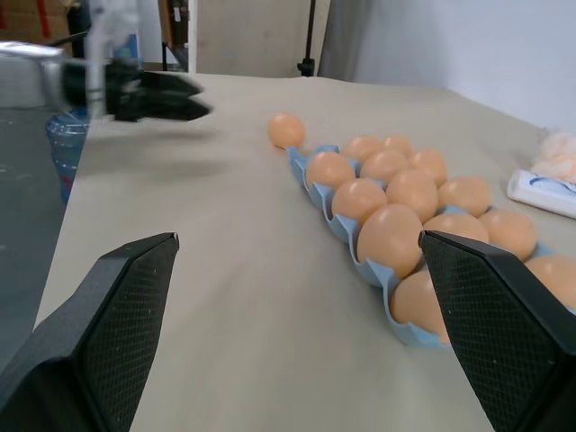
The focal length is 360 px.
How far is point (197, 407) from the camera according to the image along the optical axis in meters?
0.157

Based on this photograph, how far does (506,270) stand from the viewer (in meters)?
0.070

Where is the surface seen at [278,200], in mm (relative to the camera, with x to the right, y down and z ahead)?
(-3, -12, 323)

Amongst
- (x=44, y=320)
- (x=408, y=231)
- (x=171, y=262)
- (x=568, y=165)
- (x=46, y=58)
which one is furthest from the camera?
(x=568, y=165)

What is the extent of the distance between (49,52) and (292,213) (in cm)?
26.8

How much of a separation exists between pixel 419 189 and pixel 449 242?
7.90 inches

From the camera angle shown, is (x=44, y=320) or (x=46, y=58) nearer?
(x=44, y=320)

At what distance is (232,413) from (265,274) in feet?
0.314

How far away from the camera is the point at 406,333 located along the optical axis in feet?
0.609

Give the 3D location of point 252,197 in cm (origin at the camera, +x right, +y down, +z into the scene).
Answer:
(-2.6, -1.5, 32.2)

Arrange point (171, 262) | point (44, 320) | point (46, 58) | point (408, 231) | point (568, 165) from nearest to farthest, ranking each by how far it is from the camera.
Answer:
1. point (44, 320)
2. point (171, 262)
3. point (408, 231)
4. point (46, 58)
5. point (568, 165)

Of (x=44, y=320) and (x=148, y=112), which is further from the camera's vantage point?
(x=148, y=112)

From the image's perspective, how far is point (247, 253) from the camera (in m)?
0.254

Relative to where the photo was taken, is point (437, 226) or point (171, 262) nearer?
point (171, 262)

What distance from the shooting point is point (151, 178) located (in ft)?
1.081

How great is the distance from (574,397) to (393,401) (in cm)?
13.4

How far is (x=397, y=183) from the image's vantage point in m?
0.285

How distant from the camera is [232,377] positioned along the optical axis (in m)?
0.172

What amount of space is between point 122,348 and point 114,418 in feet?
0.039

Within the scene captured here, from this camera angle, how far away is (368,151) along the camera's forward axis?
34.5 cm

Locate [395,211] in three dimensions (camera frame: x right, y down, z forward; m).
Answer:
(0.075, -0.002, 0.233)

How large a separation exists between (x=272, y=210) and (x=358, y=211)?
0.284 ft

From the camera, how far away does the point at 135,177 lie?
12.89 inches
